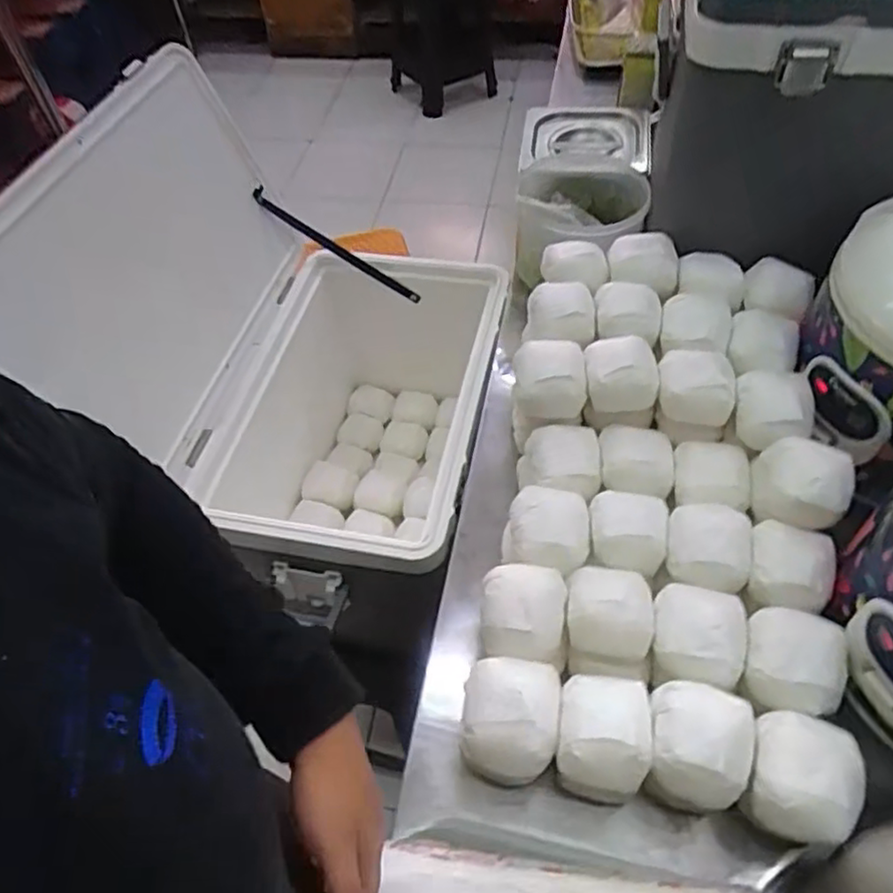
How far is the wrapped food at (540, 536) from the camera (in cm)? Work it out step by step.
Edges: (563, 490), (563, 575)
Actual span ≈ 7.9 cm
Span in pixels = 575 - 490 = 85 px
Focal length ≈ 680 px
Depth = focal length · actual span / span in pixels = 680 · 7.9 / 85 = 63.2 cm
